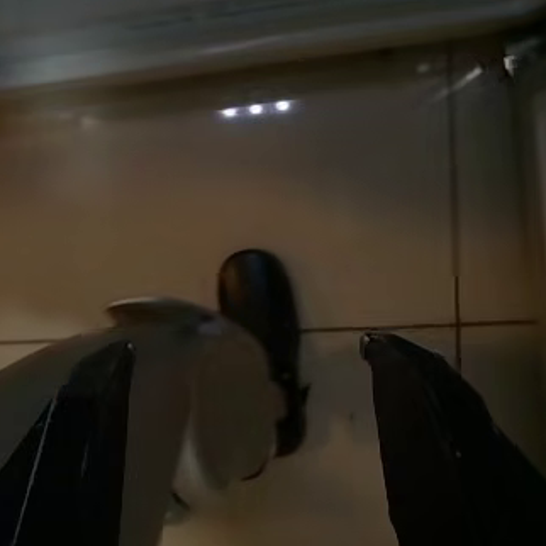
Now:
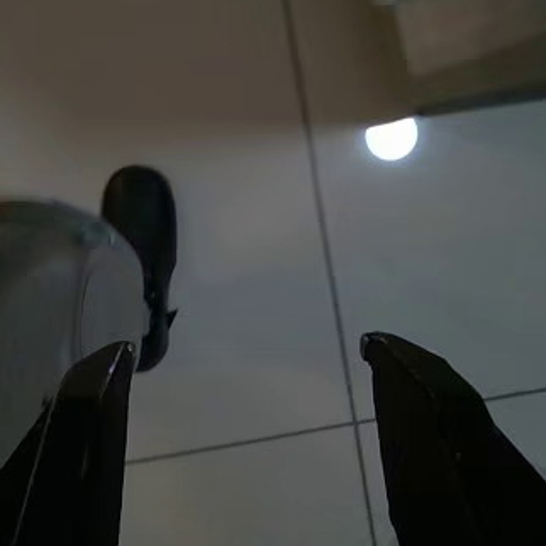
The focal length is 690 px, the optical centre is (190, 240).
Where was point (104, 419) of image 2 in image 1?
on the gripper
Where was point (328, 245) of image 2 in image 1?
hidden
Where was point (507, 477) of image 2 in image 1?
on the gripper
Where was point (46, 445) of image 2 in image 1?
on the gripper
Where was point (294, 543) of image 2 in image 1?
out of view
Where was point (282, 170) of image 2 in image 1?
hidden
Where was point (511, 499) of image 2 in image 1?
on the gripper
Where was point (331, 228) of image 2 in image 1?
hidden
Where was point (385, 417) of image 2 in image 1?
on the gripper
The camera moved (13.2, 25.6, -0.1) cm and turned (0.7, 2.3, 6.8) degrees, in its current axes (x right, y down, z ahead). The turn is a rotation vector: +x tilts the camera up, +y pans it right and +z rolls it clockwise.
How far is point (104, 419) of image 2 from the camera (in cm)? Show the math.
In image 1: it moves with the camera, so can't triangulate
Depth ≈ 8.8 cm
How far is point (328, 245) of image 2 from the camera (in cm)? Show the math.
In image 1: hidden, so can't triangulate
Depth ≈ 64.8 cm
